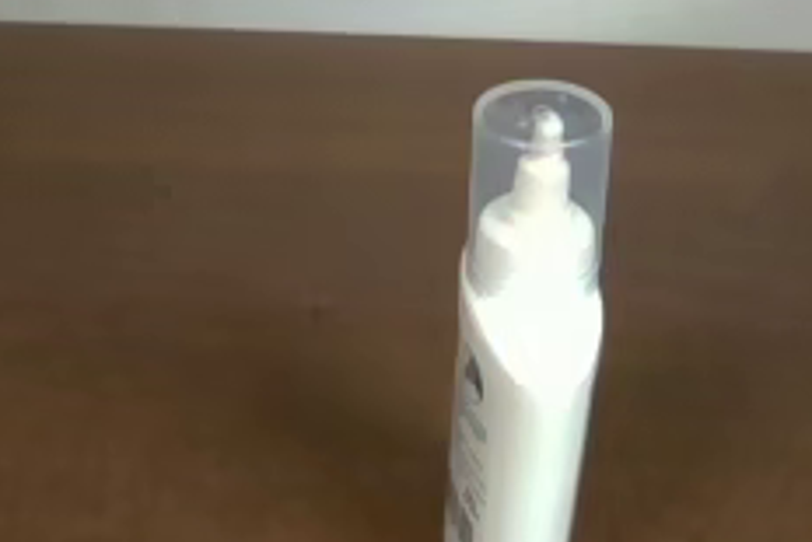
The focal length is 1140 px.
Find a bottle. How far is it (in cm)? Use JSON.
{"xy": [530, 302], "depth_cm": 24.5}
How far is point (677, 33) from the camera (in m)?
0.622
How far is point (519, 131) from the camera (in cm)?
24.1
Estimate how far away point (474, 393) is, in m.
0.253
